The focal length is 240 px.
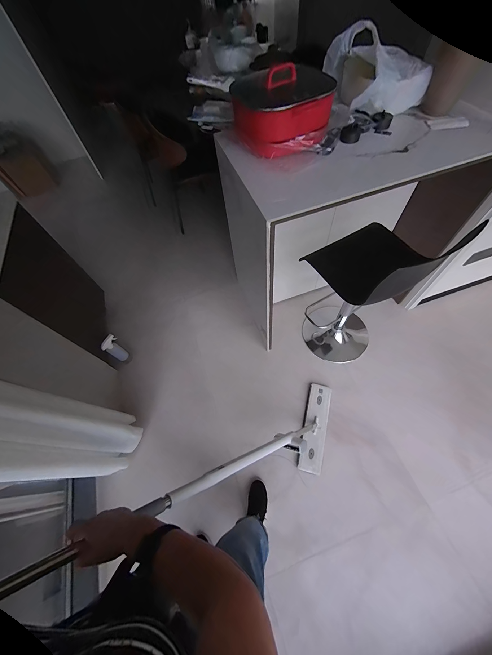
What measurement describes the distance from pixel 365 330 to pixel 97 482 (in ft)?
5.546

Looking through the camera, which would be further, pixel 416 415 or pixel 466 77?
pixel 416 415

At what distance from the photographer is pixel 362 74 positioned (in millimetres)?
849

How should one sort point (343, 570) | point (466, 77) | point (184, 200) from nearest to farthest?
1. point (466, 77)
2. point (343, 570)
3. point (184, 200)

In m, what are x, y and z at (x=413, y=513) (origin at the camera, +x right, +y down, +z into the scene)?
(0.753, 0.837, 1.090)

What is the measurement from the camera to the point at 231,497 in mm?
1103

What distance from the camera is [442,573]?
981mm

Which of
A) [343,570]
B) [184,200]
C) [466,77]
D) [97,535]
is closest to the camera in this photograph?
[97,535]

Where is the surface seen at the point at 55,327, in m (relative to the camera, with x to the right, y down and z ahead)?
(-1.064, 0.001, 1.351)

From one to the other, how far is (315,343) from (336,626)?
124.3 cm

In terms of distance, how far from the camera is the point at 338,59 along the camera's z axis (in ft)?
2.727

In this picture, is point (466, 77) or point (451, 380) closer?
point (466, 77)

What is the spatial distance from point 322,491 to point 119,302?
1655 mm

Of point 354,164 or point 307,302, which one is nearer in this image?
point 354,164

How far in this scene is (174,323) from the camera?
5.183ft

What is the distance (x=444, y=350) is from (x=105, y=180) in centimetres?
294.2

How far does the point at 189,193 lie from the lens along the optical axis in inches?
71.37

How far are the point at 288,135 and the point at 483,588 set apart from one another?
5.893ft

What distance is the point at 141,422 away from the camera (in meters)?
1.322

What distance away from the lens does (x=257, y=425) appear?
147.8 centimetres

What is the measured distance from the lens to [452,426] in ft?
3.889

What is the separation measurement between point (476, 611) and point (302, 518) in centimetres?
67.1

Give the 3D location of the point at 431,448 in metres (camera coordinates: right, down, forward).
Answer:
(0.905, 0.593, 1.182)
